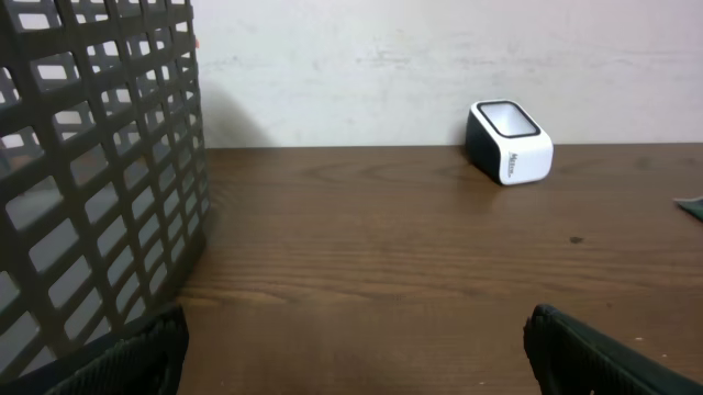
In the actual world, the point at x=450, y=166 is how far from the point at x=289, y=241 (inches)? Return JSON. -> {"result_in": 11.4}
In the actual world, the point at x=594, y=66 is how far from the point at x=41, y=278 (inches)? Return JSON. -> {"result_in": 28.0}
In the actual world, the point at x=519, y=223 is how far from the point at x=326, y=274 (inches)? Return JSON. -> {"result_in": 9.4}
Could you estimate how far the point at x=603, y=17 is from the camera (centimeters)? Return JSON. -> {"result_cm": 53.2}
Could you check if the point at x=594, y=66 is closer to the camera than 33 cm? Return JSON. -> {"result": false}
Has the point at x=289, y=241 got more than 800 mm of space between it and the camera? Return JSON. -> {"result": false}
